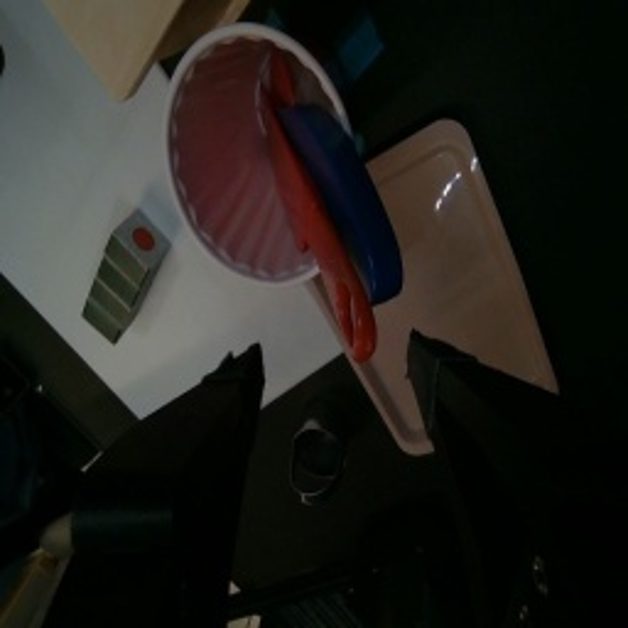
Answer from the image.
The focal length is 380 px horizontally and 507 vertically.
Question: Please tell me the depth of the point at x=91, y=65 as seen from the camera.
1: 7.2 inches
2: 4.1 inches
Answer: 1

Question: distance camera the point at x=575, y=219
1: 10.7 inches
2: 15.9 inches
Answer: 1

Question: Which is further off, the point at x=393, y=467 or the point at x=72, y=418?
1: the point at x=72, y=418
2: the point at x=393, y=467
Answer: 1

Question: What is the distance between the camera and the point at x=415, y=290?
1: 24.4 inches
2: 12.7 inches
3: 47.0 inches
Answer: 2

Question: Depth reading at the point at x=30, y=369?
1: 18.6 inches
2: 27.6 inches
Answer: 1

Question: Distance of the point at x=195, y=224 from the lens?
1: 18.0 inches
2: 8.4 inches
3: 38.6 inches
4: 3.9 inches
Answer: 2

